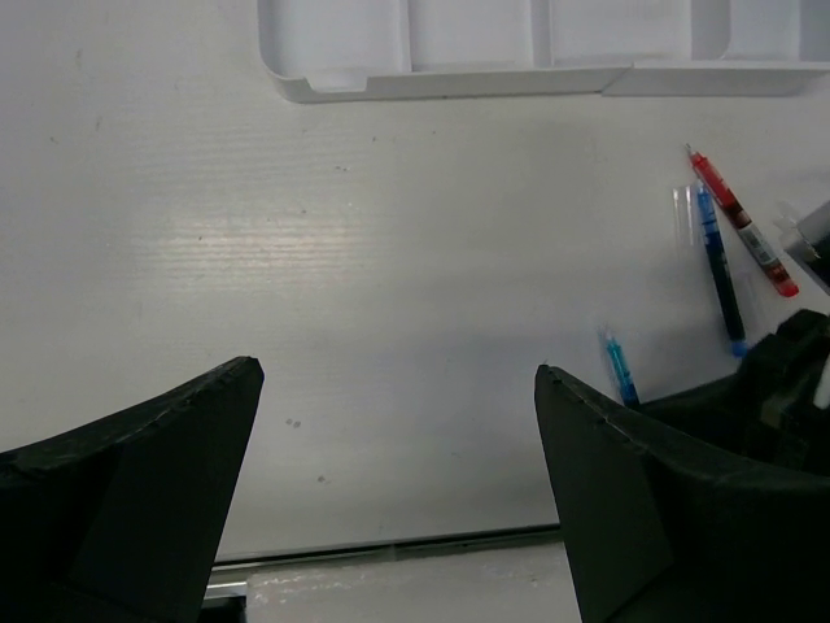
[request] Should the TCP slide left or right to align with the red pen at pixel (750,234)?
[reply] Right
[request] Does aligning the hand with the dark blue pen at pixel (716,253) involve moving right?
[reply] Yes
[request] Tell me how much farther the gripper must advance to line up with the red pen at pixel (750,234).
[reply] 169 mm
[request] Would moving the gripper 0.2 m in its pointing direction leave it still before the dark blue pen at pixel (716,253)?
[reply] No
